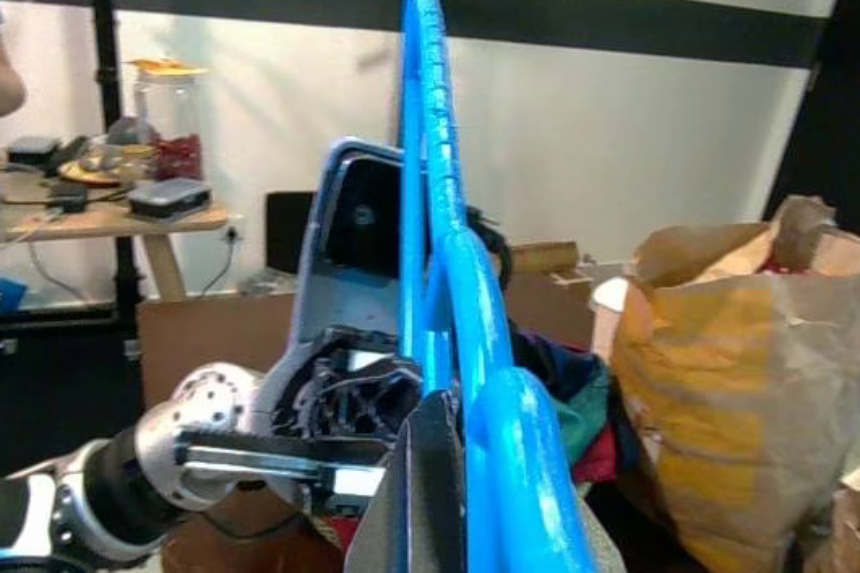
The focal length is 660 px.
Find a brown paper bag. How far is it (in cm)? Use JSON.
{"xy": [743, 367], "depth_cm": 44.8}
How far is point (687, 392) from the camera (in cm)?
47.9
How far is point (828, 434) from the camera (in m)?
0.459
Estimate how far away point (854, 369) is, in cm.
45.9
